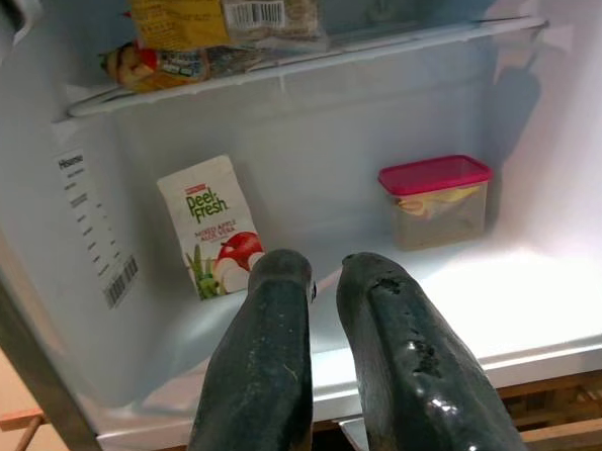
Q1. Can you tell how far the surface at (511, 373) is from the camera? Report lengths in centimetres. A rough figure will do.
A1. 29 cm, roughly.

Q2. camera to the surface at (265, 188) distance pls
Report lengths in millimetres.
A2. Estimated at 429 mm.

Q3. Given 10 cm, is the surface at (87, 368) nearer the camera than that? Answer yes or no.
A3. No.

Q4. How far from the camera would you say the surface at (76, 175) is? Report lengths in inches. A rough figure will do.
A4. Its depth is about 12 in.

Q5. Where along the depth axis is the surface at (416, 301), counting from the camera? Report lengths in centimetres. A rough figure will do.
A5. 7 cm, roughly.

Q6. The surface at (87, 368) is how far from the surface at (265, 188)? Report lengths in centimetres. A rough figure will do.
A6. roughly 23 cm

